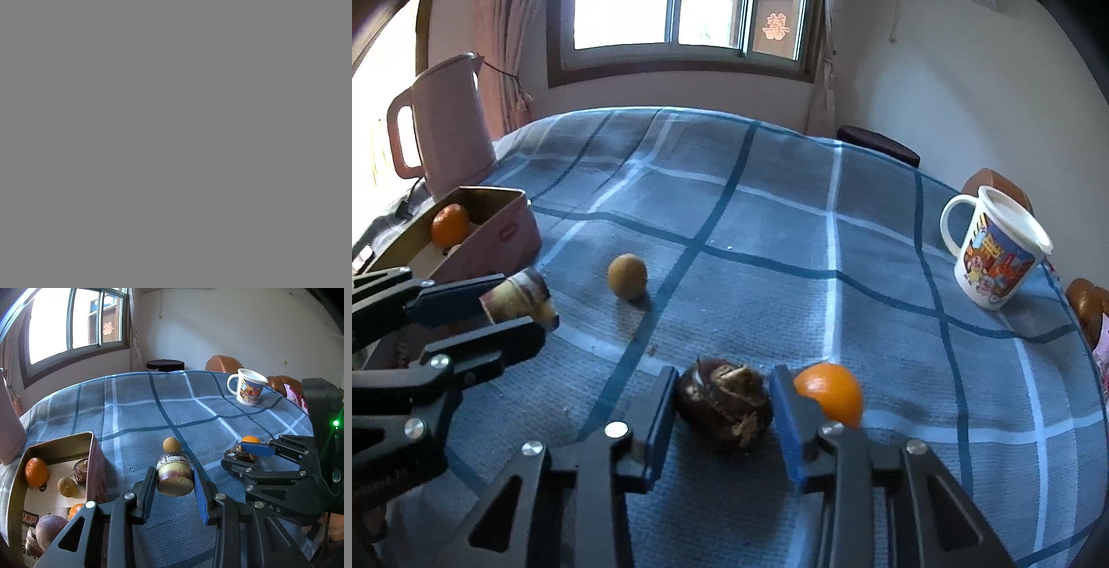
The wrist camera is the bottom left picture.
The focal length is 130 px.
depth check: the tin at (91, 458) vs pixel (275, 492), which is farther
Tell me briefly.
=> It's the tin at (91, 458).
Distance from camera: which is greater, pixel (217, 361) or pixel (272, 425)? Tell me briefly.
=> I'd go with pixel (217, 361).
How far is the tin at (91, 458) away from pixel (154, 399)? Tell me briefly.
=> Roughly 22.8 cm in a straight line.
Say the depth of pixel (189, 354). Tell me briefly.
=> Maybe 207.2 cm.
Of pixel (125, 458) and pixel (154, 399), which lies nearer to the camera? Tell me briefly.
=> Closer: pixel (125, 458)
Where along the depth axis is pixel (251, 355), counting from the camera? Tell me briefly.
=> 178.5 cm or so.
For the log: distance between pixel (125, 458) and pixel (272, 425)? Tell me briefly.
=> Straight line: 34.6 cm.
